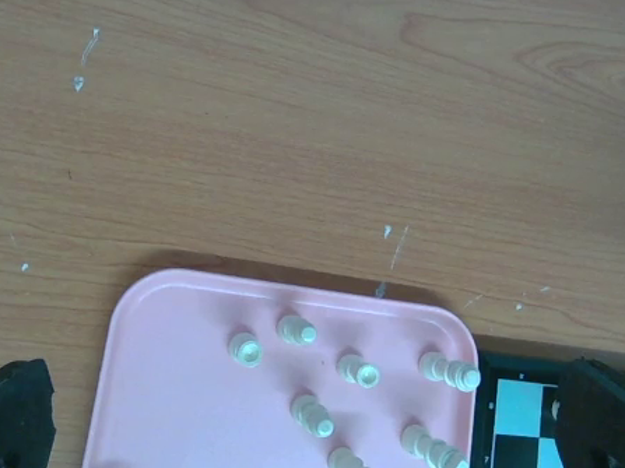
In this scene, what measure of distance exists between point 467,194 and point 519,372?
4.65 inches

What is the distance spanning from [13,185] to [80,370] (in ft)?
0.354

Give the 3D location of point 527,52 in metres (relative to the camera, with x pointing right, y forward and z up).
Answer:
(0.158, 0.394, 0.133)

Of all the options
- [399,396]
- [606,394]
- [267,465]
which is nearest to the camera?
[606,394]

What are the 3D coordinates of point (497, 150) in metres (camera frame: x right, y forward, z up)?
(0.129, 0.380, 0.059)

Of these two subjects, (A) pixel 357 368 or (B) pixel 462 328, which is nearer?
(A) pixel 357 368

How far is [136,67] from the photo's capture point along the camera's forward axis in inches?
12.47

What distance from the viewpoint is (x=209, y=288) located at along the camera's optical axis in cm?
31.7

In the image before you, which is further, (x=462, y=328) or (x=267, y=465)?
(x=462, y=328)

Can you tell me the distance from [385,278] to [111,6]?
23.6cm

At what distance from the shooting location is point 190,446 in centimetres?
30.8

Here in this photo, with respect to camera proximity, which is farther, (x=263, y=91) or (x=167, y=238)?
(x=263, y=91)

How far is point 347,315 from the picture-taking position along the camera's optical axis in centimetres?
33.9

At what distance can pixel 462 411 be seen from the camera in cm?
34.9

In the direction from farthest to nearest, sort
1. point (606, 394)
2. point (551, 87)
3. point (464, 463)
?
point (551, 87) > point (464, 463) > point (606, 394)

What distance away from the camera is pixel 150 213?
0.314 metres

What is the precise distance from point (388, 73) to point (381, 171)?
67mm

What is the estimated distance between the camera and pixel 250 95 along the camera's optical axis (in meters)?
0.335

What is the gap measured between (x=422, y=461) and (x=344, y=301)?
0.111 metres

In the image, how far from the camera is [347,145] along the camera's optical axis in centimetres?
35.0

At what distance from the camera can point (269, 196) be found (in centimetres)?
33.4

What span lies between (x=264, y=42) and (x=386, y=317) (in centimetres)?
19.0

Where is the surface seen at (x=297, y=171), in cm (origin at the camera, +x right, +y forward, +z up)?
(-1.0, 34.0, 4.0)
